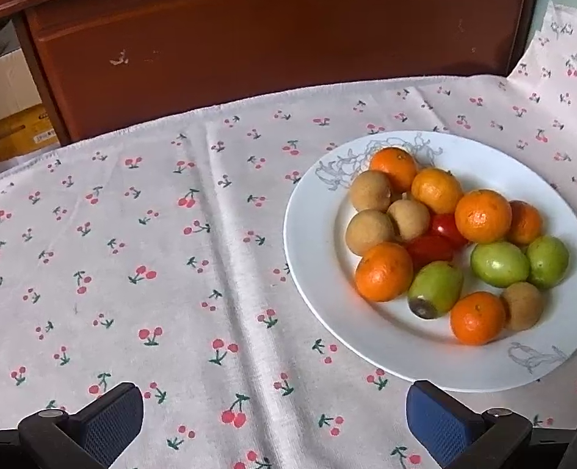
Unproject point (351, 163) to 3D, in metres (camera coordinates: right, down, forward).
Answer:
(0.044, -0.050, 0.312)

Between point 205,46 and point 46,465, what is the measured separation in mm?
325

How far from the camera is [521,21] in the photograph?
37.2 cm

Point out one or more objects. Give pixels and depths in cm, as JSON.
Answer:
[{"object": "cherry-print tablecloth", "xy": [129, 247], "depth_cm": 28.7}]

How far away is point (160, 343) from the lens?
0.240 meters

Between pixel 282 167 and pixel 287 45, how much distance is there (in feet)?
0.356

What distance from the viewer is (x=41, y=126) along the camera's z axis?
0.471 metres

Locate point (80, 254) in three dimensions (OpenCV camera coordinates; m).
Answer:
(-0.140, 0.012, 0.283)

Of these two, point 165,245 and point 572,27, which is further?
point 572,27

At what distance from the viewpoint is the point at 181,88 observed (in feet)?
1.162

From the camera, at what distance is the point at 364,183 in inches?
10.73

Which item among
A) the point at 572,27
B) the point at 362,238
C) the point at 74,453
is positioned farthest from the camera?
the point at 572,27

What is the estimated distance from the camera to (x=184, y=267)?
10.78 inches

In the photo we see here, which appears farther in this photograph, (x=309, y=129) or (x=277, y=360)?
(x=309, y=129)

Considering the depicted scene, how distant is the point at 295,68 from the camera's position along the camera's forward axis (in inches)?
14.49

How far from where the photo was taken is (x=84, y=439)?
0.094 meters

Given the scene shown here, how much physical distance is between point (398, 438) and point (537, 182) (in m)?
0.214

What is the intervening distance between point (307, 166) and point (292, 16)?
123mm
